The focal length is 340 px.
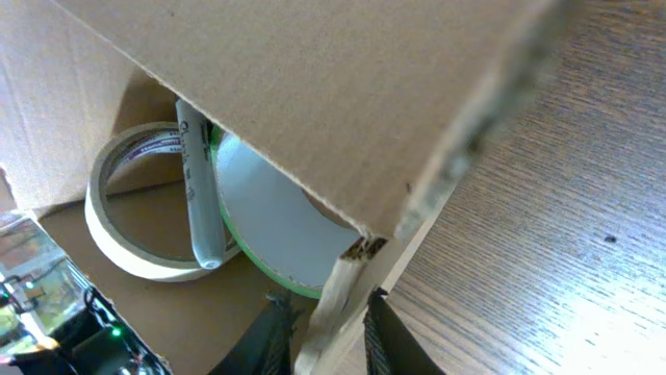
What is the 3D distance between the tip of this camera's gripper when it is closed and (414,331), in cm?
12.1

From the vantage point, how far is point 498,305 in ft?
0.512

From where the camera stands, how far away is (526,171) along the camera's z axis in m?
0.128

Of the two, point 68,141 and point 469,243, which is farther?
point 68,141

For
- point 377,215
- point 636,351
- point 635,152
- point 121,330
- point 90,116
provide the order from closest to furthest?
point 377,215, point 635,152, point 636,351, point 90,116, point 121,330

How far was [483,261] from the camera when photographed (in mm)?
152

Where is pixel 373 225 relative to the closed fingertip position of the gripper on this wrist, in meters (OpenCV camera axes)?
(0.008, -0.028, -0.035)

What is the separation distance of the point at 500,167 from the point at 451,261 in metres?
0.054

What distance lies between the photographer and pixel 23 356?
427 millimetres

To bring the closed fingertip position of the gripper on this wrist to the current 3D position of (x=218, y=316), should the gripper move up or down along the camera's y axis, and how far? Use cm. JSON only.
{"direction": "down", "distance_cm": 3.1}

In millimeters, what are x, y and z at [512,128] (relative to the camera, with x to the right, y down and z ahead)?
(68, -21, 124)

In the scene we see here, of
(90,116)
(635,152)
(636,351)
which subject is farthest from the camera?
(90,116)

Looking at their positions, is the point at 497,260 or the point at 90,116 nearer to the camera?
the point at 497,260

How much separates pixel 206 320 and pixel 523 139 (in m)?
0.165

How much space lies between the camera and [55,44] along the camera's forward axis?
0.155m

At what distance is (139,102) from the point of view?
0.645 ft

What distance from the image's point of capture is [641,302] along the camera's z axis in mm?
122

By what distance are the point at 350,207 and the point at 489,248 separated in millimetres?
112

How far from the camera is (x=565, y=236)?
128 millimetres

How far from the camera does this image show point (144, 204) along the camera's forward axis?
0.206 meters

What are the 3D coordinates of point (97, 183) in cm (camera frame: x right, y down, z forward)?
(-11.4, -0.1, 16.4)

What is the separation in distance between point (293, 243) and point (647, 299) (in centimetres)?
13.9

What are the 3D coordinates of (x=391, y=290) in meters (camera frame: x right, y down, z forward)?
(0.035, 0.059, 0.192)

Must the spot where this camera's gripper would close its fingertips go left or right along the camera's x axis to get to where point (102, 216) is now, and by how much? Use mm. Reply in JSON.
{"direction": "left", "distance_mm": 107}

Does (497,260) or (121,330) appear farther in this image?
(121,330)

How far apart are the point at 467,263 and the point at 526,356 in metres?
0.053

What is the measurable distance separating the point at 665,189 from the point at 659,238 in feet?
0.058
